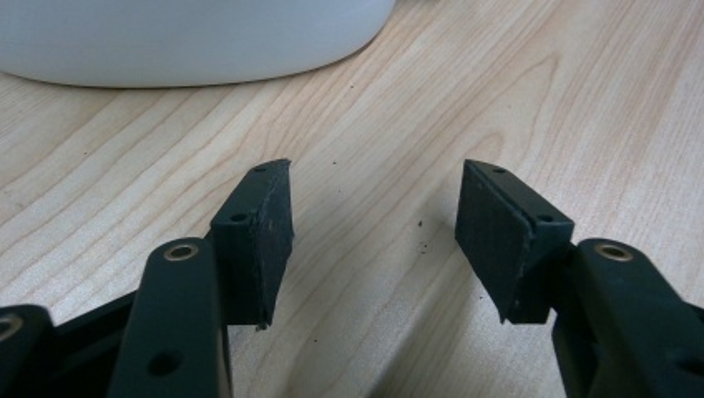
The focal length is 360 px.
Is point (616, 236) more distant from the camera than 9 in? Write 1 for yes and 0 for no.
0
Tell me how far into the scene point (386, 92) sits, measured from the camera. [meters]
It's about 0.132 m away.
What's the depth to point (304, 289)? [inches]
Somewhere near 3.9 in.
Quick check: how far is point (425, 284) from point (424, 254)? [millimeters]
Close to 9 mm.
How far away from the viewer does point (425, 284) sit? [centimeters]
The depth is 10.0 cm.
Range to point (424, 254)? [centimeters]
Somewhere near 10.4 cm.
